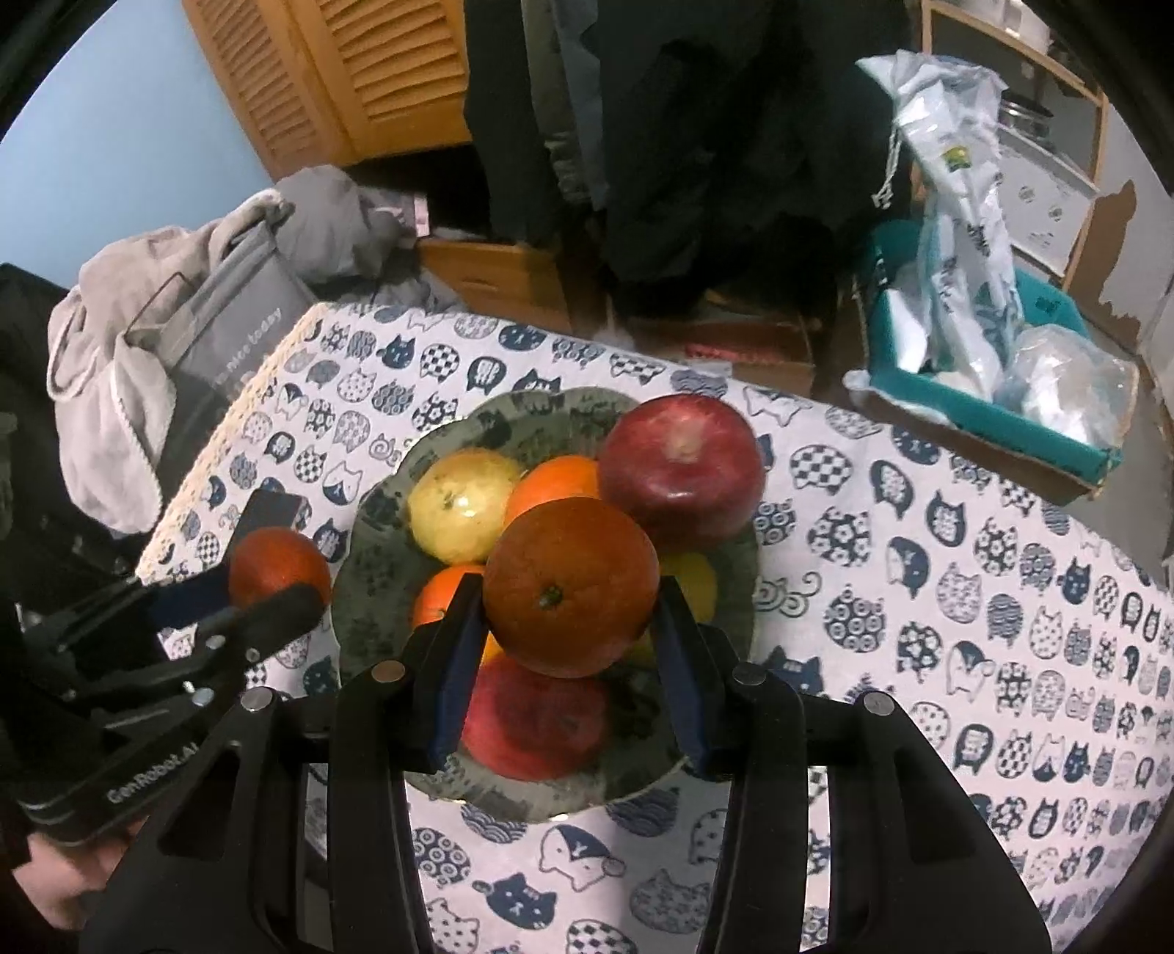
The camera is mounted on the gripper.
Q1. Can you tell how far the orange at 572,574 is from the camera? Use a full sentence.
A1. The distance from the camera to the orange at 572,574 is 0.102m.

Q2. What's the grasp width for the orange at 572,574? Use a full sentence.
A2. In reality, the orange at 572,574 is 0.042m wide.

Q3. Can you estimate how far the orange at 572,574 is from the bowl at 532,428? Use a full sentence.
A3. Measured in 3D, the distance from the bowl at 532,428 to the orange at 572,574 is 0.232m.

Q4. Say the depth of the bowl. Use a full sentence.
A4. The depth of the bowl is 0.325m.

